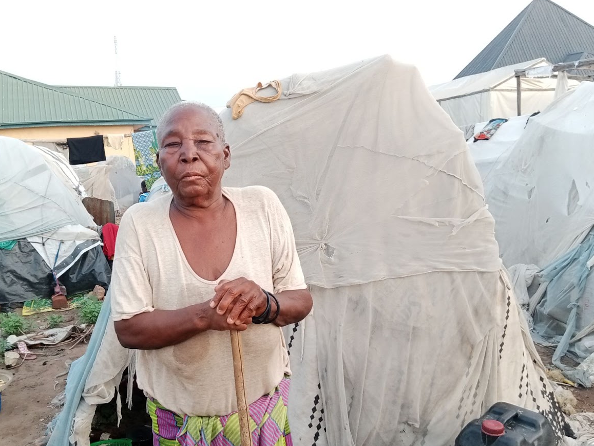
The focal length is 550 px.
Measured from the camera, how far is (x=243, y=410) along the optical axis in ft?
5.25

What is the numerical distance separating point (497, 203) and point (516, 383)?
4769mm

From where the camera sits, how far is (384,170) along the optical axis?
3898mm

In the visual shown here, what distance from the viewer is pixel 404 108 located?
13.1ft

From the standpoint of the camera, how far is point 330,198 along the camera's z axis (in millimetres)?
3923

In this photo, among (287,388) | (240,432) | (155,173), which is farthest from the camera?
(155,173)

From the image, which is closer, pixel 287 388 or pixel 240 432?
pixel 240 432

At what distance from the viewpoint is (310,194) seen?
3.98 m

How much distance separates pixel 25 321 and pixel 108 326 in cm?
498

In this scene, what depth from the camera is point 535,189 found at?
305 inches

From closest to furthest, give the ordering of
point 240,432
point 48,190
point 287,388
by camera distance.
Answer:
1. point 240,432
2. point 287,388
3. point 48,190

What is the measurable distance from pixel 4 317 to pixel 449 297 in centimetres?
711

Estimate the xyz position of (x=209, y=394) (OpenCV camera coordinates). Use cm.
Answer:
(-28, 56, 175)

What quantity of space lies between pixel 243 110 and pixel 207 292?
9.00 ft

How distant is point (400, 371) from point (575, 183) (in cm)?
455

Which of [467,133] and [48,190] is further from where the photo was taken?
[467,133]

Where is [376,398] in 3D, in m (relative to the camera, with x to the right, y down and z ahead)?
(0.54, 1.21, 3.81)

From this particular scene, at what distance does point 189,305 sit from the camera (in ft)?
5.38

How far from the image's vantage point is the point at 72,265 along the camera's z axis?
948 cm

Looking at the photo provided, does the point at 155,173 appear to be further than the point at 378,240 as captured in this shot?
Yes

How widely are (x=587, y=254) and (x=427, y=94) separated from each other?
3.62 meters

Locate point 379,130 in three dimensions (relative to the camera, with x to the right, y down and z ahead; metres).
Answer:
(0.57, -0.64, 3.96)

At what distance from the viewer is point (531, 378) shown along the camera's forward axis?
4.19 metres
